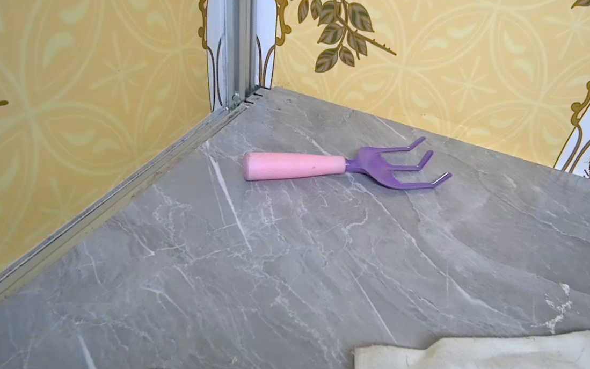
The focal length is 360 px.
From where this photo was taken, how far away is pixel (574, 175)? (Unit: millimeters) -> It's about 430 mm away.
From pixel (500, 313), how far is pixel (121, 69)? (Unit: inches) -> My estimate is 15.4 in.
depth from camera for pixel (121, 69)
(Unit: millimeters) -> The depth is 369 mm.
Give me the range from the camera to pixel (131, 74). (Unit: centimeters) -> 38.3 cm.
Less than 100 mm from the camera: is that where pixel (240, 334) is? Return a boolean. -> False
